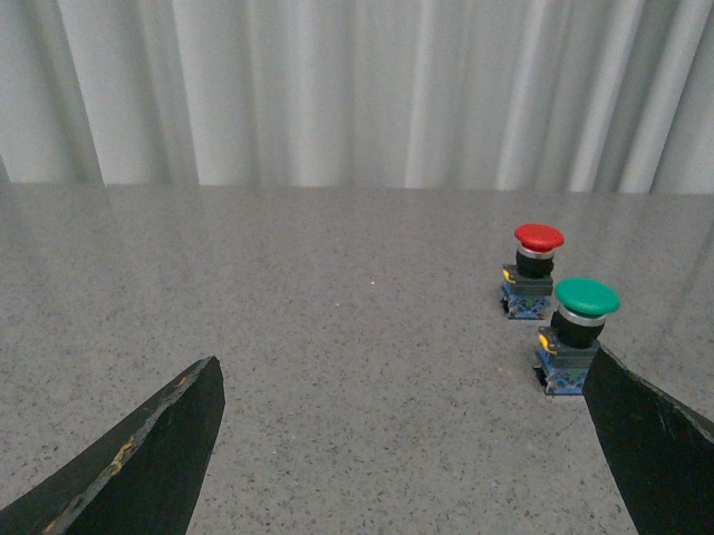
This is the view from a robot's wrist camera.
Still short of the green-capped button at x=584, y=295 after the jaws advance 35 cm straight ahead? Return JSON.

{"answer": false}

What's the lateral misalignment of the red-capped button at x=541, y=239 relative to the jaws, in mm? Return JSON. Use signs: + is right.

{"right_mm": 136}

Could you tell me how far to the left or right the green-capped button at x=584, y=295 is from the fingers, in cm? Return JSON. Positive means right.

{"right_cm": 13.2}

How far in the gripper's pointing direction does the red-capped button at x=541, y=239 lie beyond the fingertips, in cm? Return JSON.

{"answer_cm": 23.7}

